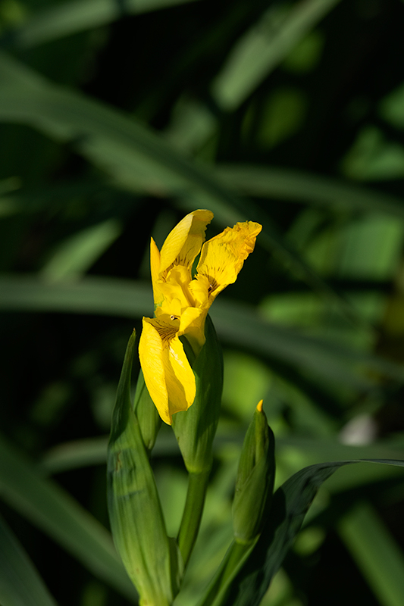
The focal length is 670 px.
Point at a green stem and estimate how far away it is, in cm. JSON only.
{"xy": [192, 513], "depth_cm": 26.3}
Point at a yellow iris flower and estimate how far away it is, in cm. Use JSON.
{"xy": [186, 304], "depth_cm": 24.4}
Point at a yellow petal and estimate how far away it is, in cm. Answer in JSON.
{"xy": [166, 368], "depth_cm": 23.7}
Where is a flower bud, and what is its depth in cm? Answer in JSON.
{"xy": [254, 479], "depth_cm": 26.3}
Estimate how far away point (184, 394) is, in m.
0.238
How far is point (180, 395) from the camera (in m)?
0.238
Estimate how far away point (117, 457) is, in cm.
26.9
